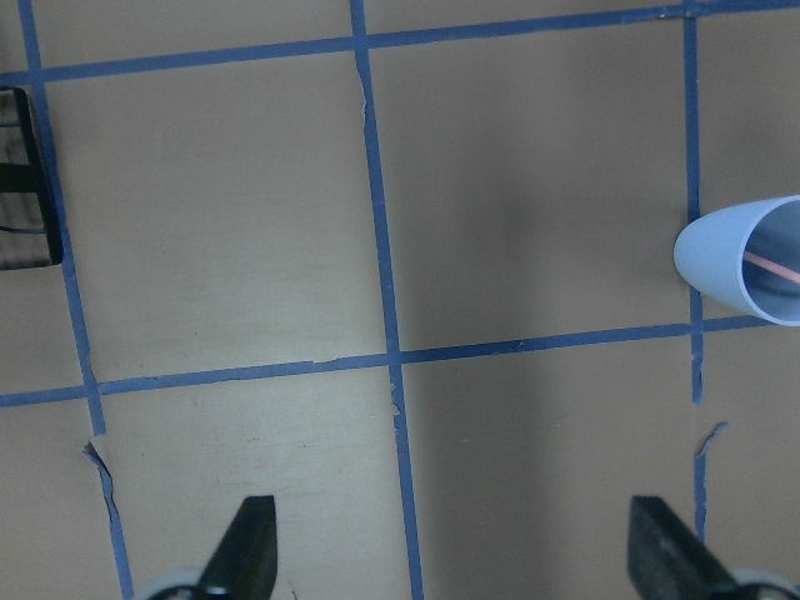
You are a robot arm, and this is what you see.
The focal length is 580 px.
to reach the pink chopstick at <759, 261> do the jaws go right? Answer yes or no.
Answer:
yes
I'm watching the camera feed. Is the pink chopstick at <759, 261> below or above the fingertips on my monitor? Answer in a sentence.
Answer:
In the frame, the pink chopstick at <759, 261> is above the fingertips.
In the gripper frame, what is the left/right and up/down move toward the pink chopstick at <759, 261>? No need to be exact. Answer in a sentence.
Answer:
To line the gripper up with the pink chopstick at <759, 261> in its own frame, it should move 10 inches to the right and 2 inches up.
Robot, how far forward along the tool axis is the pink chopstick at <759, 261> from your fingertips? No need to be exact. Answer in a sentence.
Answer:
The gripper's remaining advance to be level with the pink chopstick at <759, 261> is 11 inches.
